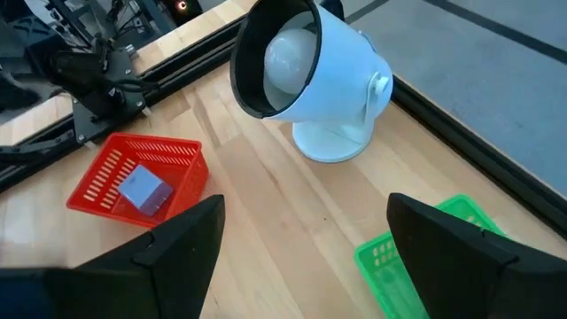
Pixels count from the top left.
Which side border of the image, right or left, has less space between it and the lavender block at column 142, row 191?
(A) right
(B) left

B

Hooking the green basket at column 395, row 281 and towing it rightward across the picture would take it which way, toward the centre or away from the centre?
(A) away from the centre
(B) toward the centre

A

